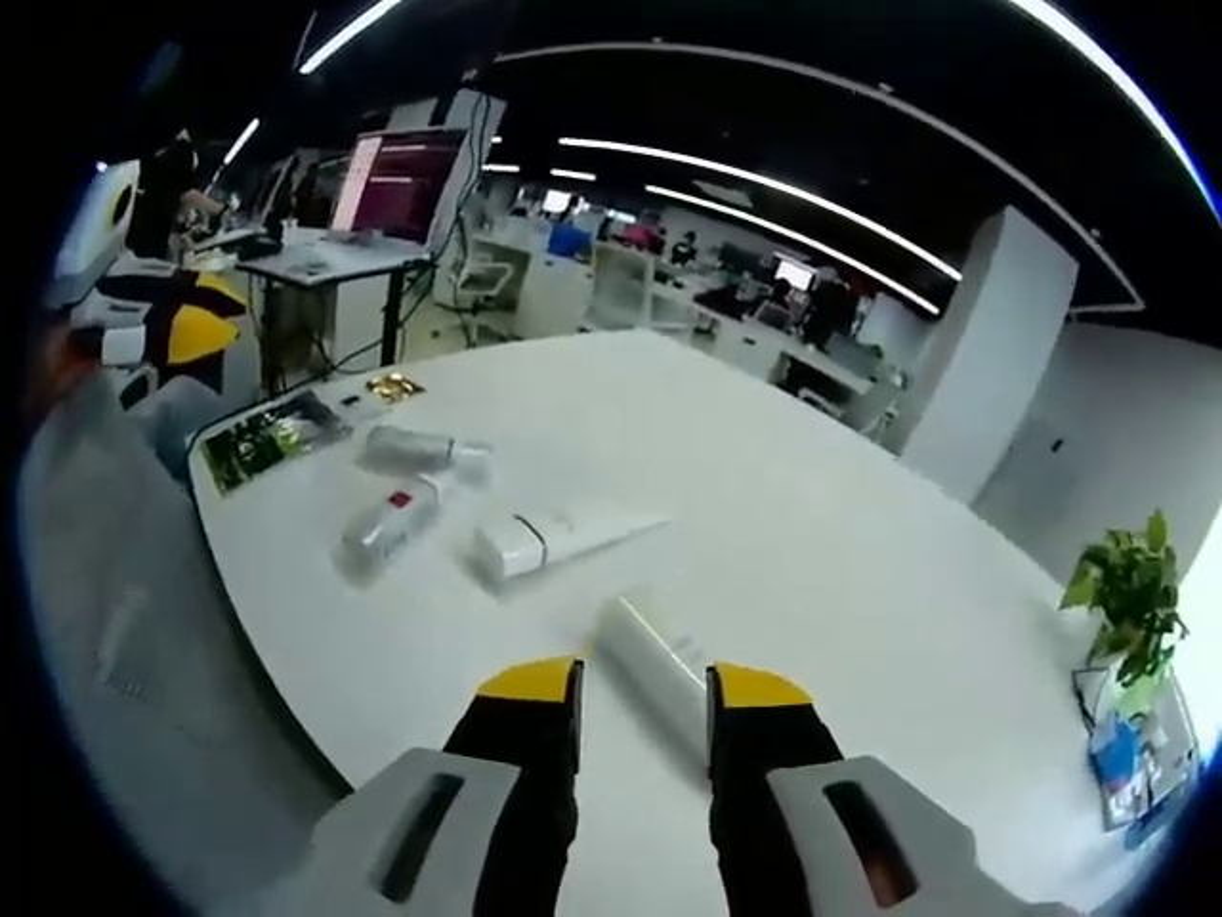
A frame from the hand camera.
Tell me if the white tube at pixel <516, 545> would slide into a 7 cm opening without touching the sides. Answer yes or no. Yes
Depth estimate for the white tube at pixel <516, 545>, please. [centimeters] Around 25.9 cm
